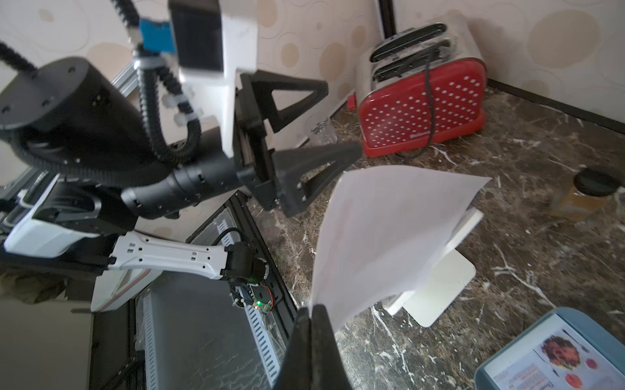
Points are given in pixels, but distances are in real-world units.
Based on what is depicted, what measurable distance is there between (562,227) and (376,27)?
69.8 centimetres

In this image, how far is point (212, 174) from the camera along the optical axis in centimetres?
18.6

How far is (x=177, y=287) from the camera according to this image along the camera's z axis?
2.400 feet

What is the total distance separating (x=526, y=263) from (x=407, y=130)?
1.056 ft

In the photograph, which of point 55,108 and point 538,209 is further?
point 538,209

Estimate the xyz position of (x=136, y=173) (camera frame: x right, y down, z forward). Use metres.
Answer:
(-0.124, -0.014, 0.155)

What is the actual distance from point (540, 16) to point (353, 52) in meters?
0.447

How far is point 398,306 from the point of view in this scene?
0.884 ft

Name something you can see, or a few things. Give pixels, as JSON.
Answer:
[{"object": "white menu", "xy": [389, 232]}, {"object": "black lid", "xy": [595, 188]}]

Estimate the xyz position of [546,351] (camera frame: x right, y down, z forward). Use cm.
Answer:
(35.8, 22.5, 33.2)

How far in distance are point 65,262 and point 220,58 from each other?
42.9 centimetres

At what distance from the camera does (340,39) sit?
0.677 metres

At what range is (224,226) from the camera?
2.465ft

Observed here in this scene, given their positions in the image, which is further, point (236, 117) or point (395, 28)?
point (395, 28)

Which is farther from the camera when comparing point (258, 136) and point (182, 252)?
point (182, 252)

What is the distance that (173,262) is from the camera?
0.431 metres

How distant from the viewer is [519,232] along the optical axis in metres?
0.407

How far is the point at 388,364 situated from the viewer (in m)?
0.412
